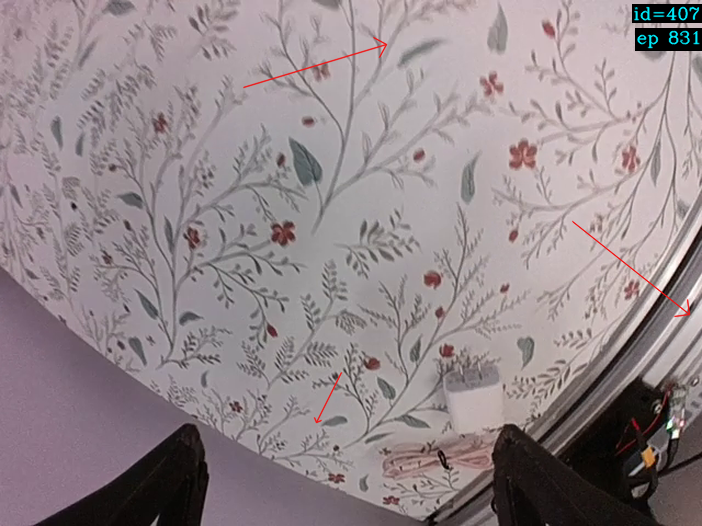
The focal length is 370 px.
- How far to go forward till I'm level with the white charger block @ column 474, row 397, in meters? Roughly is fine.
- Approximately 0.12 m
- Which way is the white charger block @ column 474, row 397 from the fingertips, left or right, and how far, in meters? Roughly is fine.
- Right by 0.09 m
